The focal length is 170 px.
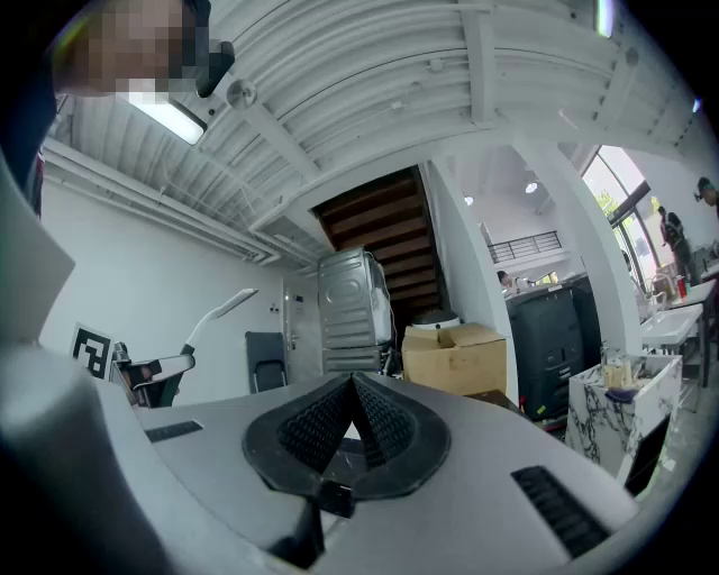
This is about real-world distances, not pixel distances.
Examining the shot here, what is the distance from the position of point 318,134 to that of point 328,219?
0.96 m

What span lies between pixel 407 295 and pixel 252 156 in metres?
2.61

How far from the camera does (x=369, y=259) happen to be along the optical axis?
142.4 centimetres

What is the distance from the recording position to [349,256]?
142.6 cm

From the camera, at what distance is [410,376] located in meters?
0.83

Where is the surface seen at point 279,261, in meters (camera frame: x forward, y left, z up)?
(2.879, 1.472, 0.461)

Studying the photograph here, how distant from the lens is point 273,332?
89.11 inches

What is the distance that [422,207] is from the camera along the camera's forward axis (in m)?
1.73

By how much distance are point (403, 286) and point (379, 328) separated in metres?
1.50

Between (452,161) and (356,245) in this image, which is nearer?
(356,245)

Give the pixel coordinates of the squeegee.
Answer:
[215, 315]

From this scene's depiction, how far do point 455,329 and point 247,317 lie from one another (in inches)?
96.51

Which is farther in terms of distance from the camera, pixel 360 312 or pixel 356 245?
pixel 356 245

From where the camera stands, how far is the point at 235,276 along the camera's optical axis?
203.6cm

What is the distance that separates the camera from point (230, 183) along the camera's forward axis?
54.29 inches

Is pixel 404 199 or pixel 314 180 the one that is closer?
pixel 314 180

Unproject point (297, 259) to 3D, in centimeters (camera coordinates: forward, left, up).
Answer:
(287.4, 112.1, 47.0)

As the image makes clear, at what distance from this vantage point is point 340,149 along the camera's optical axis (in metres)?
1.35
